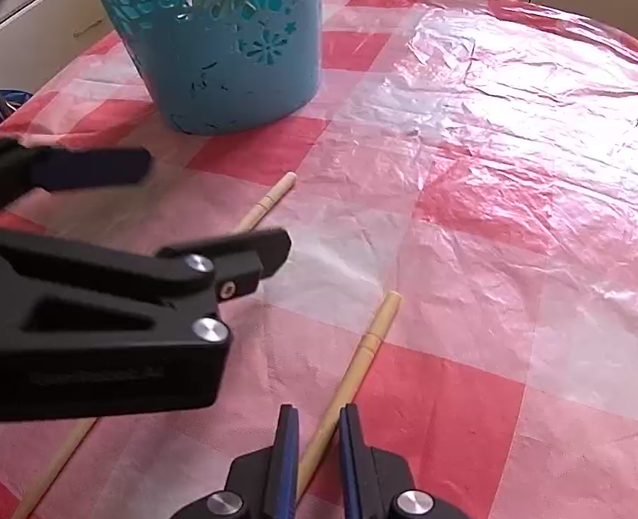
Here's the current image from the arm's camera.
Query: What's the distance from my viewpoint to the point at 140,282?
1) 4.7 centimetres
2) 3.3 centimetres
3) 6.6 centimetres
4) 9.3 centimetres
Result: 4
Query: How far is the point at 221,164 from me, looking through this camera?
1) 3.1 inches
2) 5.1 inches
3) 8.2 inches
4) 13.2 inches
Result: 3
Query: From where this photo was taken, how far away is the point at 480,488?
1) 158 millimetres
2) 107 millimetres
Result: 2
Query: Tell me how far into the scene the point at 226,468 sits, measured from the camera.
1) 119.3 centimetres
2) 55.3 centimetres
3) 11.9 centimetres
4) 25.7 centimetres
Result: 3
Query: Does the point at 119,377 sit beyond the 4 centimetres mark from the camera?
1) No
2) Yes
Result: 2
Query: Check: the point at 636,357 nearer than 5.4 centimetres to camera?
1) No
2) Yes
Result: 1
